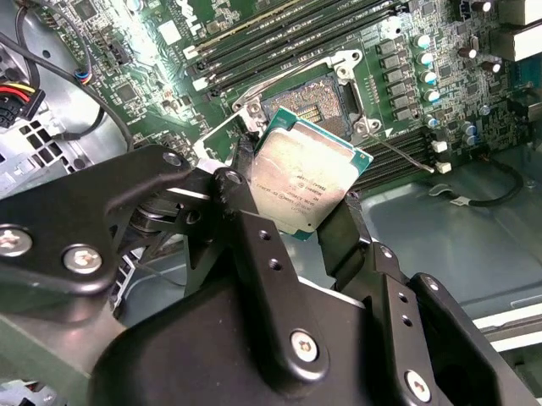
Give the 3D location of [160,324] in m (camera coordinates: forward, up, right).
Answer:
(0.062, -0.023, -0.020)

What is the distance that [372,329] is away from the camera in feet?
0.278

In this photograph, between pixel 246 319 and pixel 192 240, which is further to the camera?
pixel 192 240

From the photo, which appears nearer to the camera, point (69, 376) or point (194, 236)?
point (69, 376)

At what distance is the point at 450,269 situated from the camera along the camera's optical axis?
212mm

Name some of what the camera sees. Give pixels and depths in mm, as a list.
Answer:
- thin locking lever (398,152): 277 mm
- cpu (305,178): 142 mm

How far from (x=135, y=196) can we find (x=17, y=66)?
21.3 cm

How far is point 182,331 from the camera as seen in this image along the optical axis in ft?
0.204

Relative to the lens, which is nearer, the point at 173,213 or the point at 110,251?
the point at 110,251

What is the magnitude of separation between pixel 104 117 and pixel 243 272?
10.02 inches

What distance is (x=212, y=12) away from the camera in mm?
228

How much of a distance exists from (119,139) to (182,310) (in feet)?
0.855

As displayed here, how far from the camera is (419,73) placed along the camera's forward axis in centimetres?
24.5

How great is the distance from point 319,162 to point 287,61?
0.435 feet

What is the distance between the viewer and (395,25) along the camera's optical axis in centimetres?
23.0

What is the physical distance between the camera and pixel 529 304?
0.163 metres

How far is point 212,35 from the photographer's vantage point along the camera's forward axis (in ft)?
0.769

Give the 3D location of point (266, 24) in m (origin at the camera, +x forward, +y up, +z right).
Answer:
(0.229, 0.122, -0.002)
